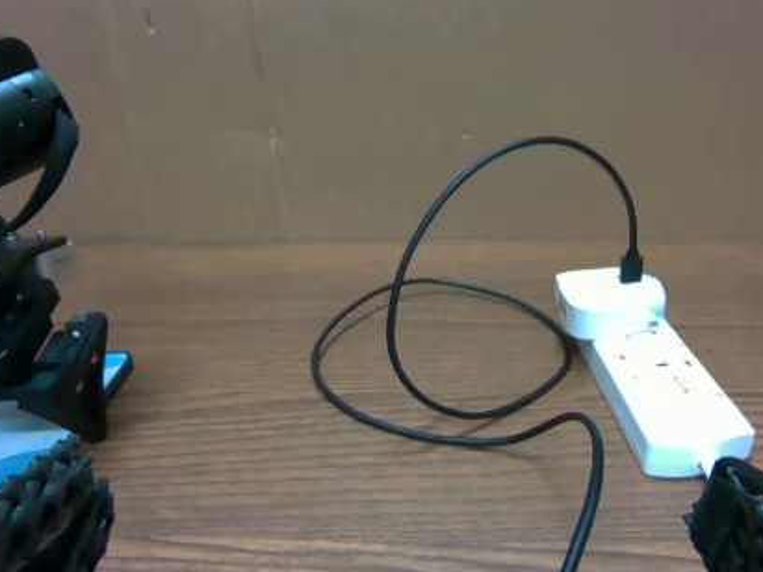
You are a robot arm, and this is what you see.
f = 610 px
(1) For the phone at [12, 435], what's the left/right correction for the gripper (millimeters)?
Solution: 248 millimeters left
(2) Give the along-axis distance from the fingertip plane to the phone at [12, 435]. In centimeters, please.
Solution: 21.8 centimeters
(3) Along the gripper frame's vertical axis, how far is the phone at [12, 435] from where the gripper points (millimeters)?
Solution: 177 millimeters down
